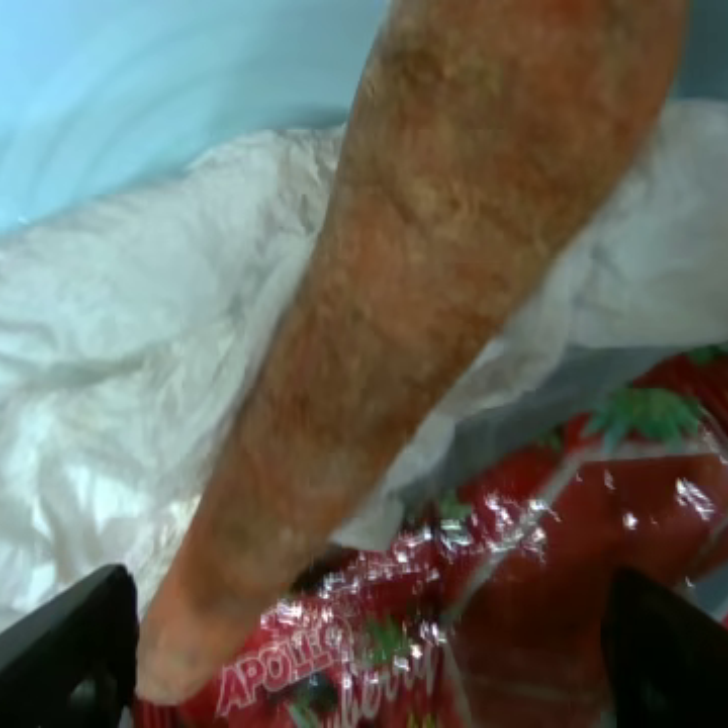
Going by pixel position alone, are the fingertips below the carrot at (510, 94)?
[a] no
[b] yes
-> b
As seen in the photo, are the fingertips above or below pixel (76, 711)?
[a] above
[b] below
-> a
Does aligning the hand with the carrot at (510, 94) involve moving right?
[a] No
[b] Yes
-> b
